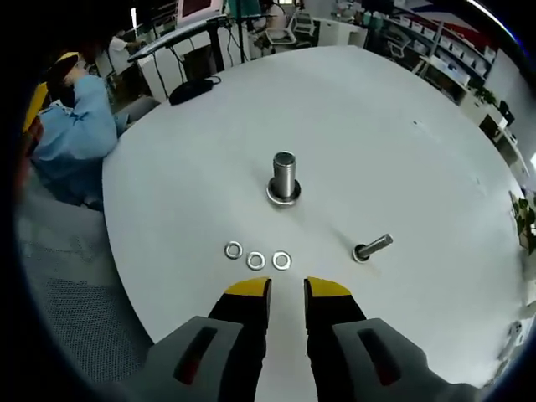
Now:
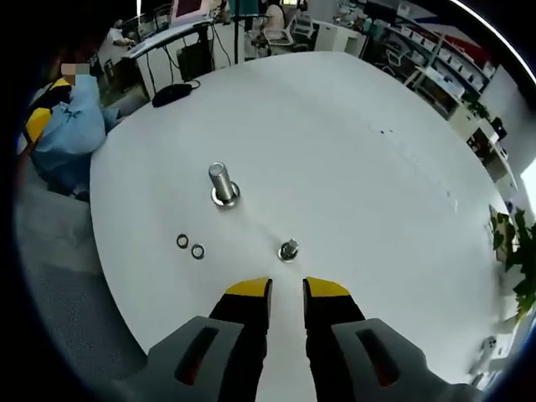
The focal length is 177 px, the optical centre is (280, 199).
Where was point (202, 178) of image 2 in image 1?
[247, 175]
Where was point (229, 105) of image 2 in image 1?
[260, 97]
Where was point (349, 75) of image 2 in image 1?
[368, 68]
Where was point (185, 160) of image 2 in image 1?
[221, 156]
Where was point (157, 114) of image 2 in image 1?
[176, 111]
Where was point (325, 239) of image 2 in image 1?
[390, 233]
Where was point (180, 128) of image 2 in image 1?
[208, 123]
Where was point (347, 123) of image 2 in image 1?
[383, 114]
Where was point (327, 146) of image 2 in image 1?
[371, 137]
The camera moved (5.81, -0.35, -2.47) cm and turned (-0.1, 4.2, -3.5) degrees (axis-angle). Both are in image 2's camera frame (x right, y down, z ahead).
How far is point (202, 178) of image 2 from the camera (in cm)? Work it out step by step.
Match in image 1: (247, 175)
Lens distortion: too large to triangulate
Estimated depth ~ 23.8 cm
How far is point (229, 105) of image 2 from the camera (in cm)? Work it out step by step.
Match in image 1: (260, 97)
Lens distortion: too large to triangulate
Estimated depth ~ 32.4 cm
